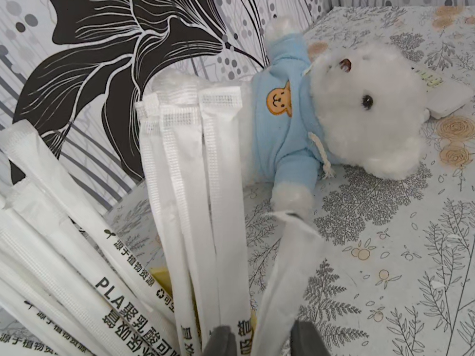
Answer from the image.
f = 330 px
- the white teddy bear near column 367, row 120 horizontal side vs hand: Right.
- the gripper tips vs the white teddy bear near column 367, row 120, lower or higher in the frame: Lower.
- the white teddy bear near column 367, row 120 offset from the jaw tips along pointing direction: 22.8 cm.
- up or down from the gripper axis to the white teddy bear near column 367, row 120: Down.
